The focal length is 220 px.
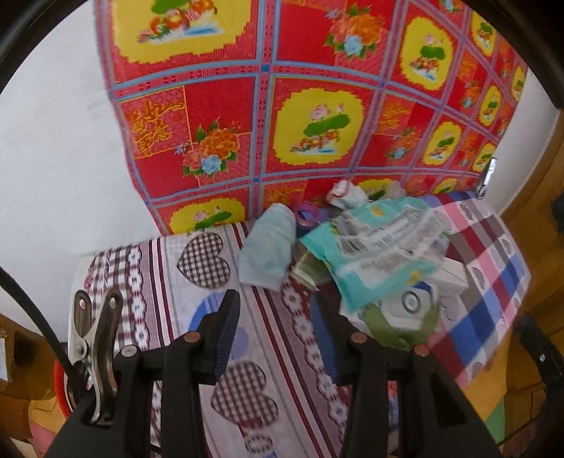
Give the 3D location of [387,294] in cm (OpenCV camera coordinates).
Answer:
(12.5, 5.9, 20.8)

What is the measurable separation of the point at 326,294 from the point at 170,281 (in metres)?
0.193

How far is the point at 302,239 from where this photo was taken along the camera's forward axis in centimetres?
27.0

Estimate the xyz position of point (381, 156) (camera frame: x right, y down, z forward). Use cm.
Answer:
(16.5, -12.8, 28.1)

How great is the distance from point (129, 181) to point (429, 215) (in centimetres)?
39.5

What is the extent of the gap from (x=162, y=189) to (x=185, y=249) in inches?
3.34

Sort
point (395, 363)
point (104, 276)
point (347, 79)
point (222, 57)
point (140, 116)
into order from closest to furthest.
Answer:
1. point (395, 363)
2. point (222, 57)
3. point (140, 116)
4. point (347, 79)
5. point (104, 276)

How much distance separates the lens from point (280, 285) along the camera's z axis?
255mm

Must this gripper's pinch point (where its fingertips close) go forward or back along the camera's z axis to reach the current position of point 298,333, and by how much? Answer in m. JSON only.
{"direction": "forward", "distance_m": 0.092}

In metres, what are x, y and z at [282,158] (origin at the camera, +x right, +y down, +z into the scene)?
(0.011, -0.100, 0.247)

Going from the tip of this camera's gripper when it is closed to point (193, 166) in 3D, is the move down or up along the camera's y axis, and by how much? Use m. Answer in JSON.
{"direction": "up", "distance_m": 0.118}

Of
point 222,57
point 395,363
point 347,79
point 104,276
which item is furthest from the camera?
point 104,276

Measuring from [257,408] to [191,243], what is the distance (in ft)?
0.716

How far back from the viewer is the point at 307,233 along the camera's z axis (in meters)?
0.304

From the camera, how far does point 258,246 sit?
27.6 centimetres

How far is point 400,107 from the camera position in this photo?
20.9 cm

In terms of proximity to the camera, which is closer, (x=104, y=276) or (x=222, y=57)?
(x=222, y=57)

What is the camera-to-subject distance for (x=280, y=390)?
0.608ft

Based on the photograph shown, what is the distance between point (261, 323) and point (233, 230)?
0.132m

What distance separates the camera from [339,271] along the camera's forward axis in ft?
0.790

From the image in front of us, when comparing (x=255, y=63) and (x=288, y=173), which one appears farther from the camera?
(x=288, y=173)

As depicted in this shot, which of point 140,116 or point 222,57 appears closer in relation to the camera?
point 222,57

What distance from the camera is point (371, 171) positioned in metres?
0.302

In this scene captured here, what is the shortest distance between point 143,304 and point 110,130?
20.4 centimetres

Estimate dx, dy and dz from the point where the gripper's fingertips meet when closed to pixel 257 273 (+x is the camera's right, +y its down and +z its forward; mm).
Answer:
(-18, 5, 127)

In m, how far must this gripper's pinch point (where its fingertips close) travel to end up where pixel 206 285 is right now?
0.143

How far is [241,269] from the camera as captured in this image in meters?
0.260
